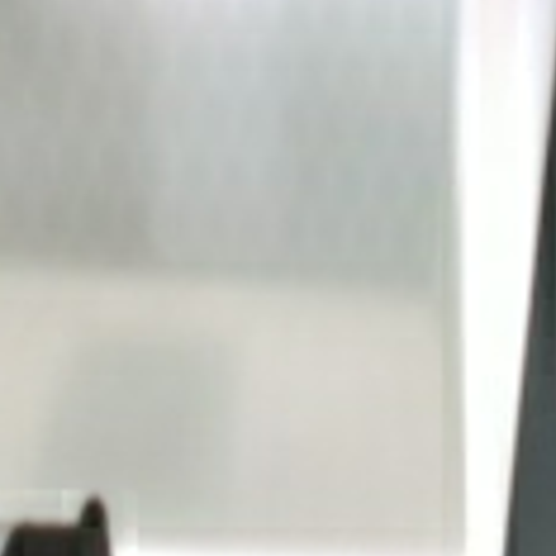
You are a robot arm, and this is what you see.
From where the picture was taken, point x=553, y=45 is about 124mm away.
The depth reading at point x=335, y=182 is 134mm.
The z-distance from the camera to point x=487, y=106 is 128mm.
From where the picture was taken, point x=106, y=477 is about 131mm away.
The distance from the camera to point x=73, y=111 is 134mm.
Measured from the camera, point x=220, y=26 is 128mm away.
